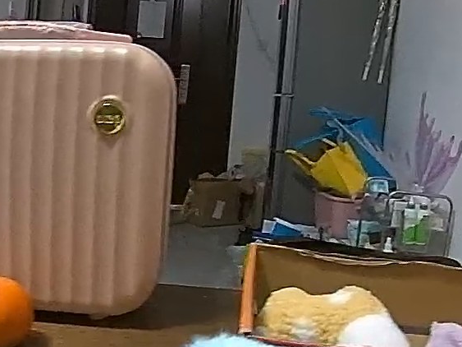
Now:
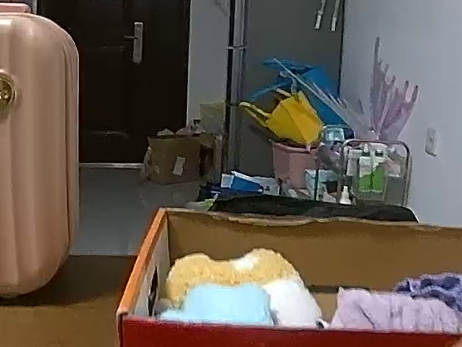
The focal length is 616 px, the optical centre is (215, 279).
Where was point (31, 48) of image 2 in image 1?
[144, 77]
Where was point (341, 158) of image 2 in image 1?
[386, 209]
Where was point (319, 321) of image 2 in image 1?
out of view
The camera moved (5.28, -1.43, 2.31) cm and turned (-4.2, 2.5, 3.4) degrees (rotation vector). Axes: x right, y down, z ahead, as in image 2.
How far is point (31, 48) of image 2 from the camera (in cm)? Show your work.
Same point in image 1: (144, 77)
Lens distortion: too large to triangulate
Estimated depth: about 42.5 cm
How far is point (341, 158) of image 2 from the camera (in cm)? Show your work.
Same point in image 1: (386, 209)
Lens distortion: too large to triangulate
Estimated depth: about 202.3 cm
